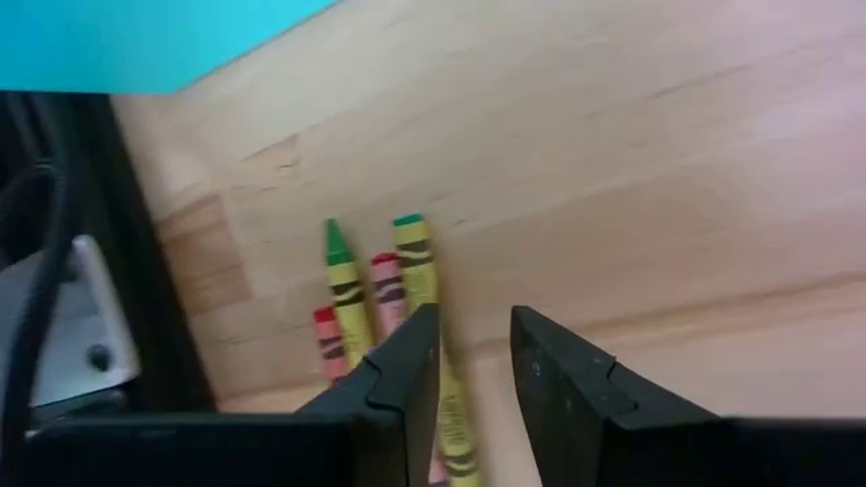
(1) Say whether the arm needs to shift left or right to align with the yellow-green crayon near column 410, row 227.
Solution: left
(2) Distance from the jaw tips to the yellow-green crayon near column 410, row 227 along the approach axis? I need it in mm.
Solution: 18 millimeters or so.
